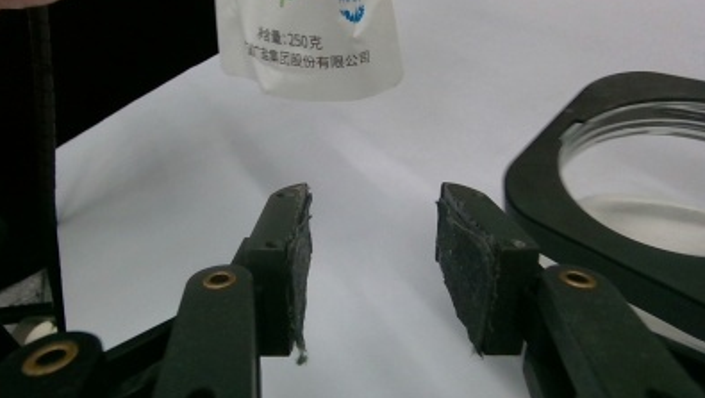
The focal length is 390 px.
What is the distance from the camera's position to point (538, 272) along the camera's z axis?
0.238 feet

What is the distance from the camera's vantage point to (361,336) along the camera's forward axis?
18.3cm

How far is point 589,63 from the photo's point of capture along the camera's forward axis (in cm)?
26.1

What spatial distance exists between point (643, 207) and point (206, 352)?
0.674 feet

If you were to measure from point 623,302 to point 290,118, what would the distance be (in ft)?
0.93

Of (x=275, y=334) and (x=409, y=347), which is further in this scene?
(x=409, y=347)

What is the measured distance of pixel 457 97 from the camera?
0.909 ft

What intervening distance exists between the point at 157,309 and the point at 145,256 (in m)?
0.05

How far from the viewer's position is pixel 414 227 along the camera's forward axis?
0.703ft

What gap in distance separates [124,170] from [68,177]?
7.1 centimetres

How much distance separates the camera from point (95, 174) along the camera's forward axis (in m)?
0.35

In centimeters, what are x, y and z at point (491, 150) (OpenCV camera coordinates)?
(8.4, -2.9, 23.4)

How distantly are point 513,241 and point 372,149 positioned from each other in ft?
0.65

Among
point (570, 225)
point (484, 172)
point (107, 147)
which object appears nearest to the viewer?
point (570, 225)

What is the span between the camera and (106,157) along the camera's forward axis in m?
0.36

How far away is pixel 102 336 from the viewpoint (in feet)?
0.74

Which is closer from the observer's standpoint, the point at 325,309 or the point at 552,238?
the point at 552,238

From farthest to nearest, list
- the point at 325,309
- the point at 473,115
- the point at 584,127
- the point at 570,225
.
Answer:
the point at 473,115 → the point at 325,309 → the point at 584,127 → the point at 570,225

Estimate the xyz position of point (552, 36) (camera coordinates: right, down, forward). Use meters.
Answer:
(0.150, -0.122, 0.292)

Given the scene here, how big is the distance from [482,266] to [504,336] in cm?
1.4

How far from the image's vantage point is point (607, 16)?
11.37 inches

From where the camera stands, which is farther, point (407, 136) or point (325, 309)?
point (407, 136)

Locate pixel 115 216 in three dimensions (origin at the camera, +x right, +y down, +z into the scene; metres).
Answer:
(-0.187, 0.014, 0.300)
